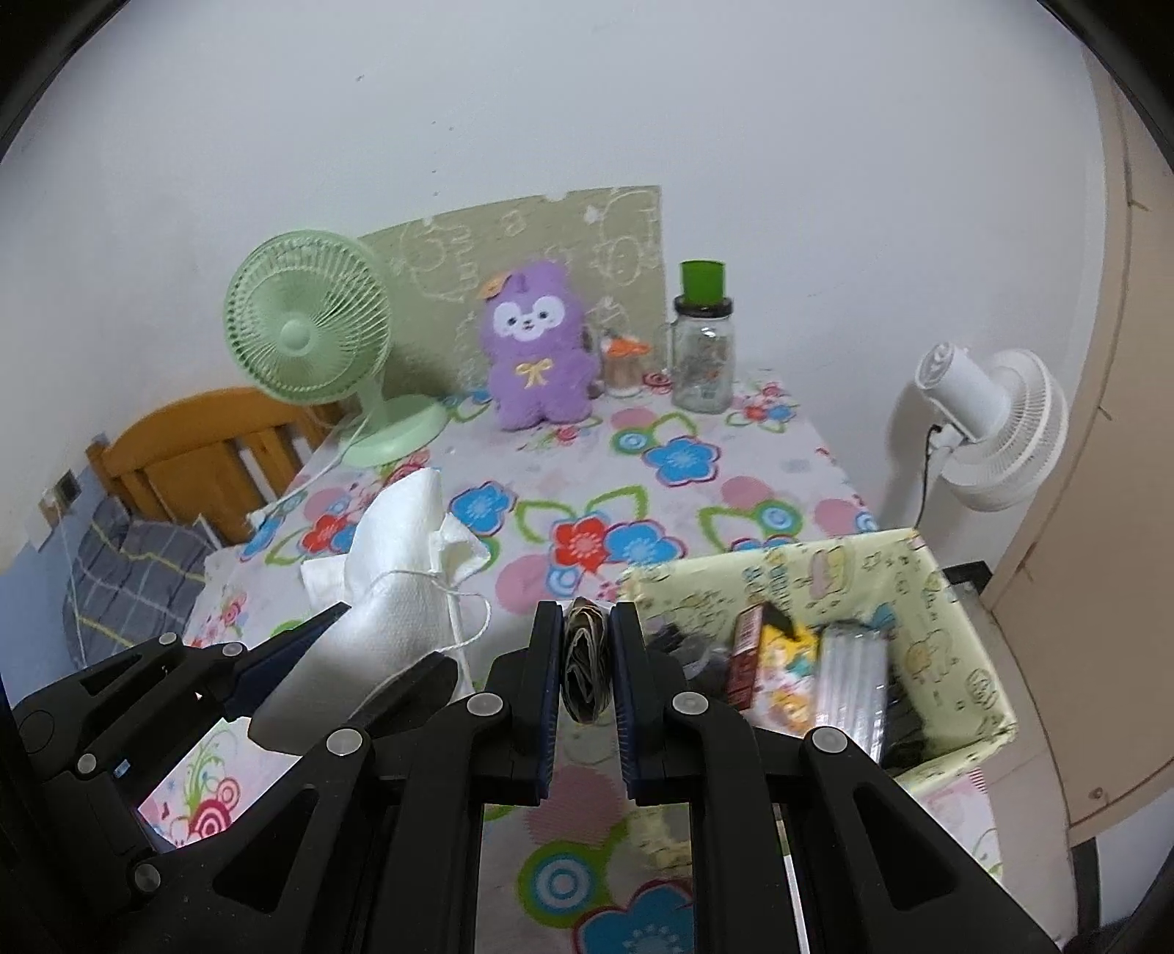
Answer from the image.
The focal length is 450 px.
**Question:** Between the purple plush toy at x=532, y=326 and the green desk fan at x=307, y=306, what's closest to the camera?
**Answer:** The green desk fan

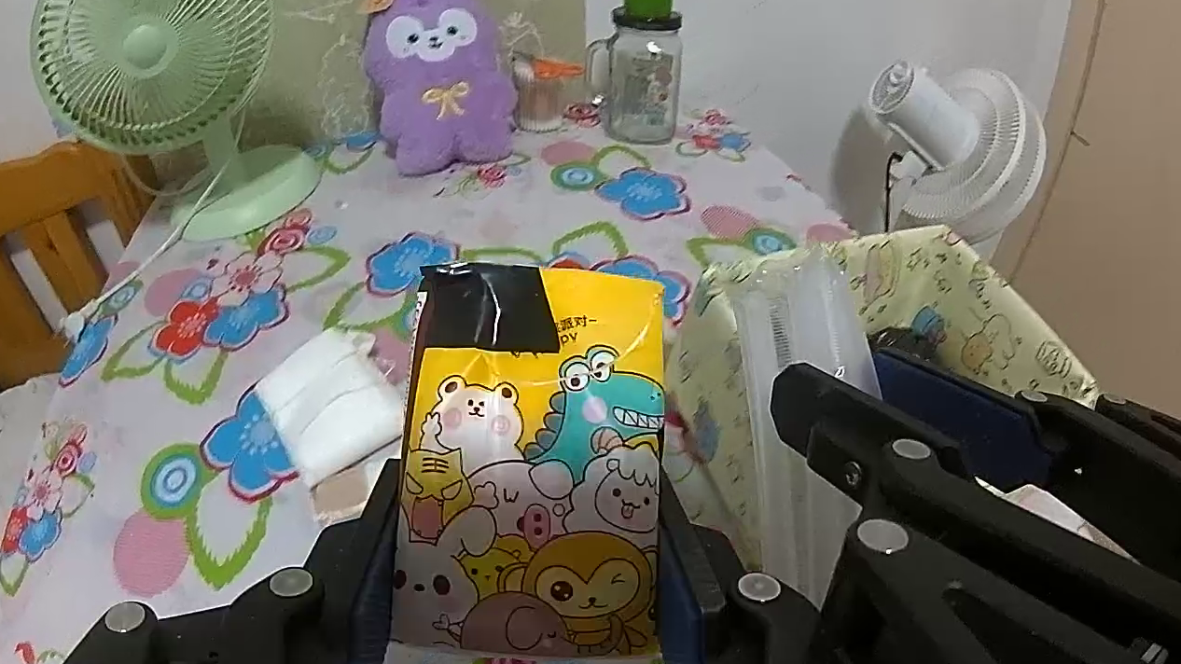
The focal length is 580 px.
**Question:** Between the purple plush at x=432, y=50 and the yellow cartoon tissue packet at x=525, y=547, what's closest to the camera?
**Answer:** The yellow cartoon tissue packet

